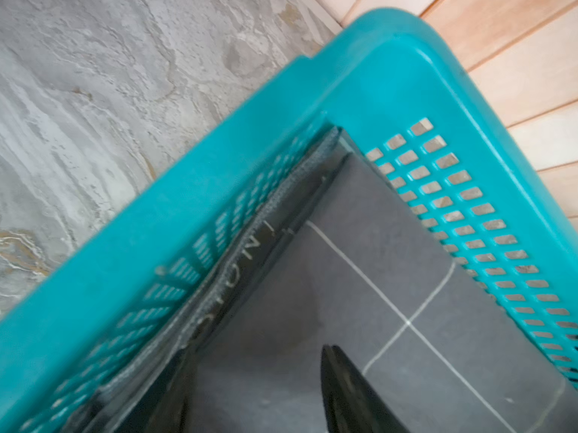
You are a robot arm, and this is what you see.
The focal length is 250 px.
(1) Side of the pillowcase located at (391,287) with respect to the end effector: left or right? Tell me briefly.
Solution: Going by the photo, right.
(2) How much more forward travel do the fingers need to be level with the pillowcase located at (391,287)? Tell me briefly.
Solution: About 0.039 meters.
